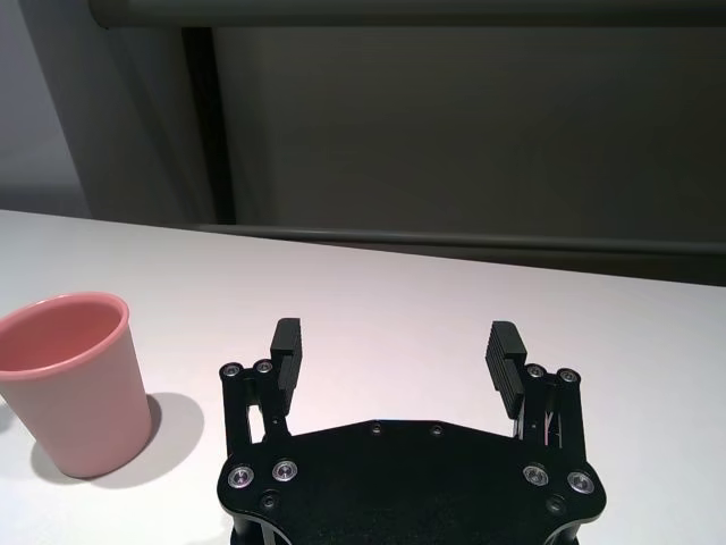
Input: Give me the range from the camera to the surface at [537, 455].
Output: 11 cm
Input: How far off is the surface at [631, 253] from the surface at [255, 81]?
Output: 75 cm
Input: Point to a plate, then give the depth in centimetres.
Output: This image doesn't seem to have a plate in it.
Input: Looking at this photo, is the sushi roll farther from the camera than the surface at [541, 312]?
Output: This photo doesn't show any sushi roll.
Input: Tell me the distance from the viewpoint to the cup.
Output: 21 cm
